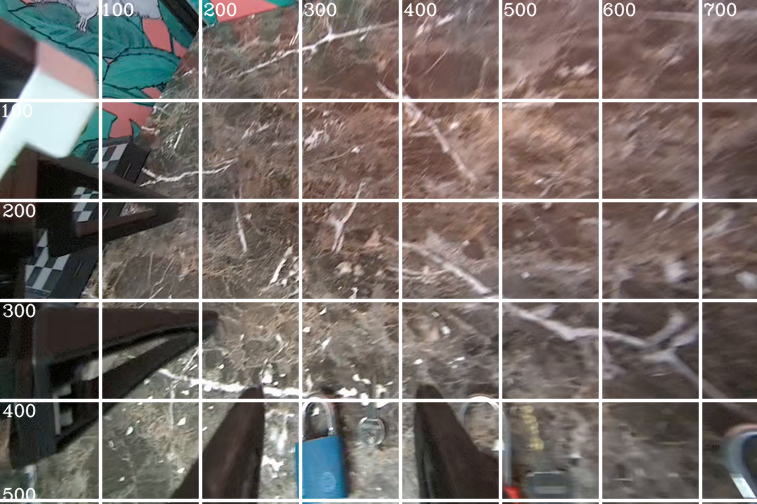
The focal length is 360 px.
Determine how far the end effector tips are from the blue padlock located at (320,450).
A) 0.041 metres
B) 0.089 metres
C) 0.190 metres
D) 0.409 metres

C

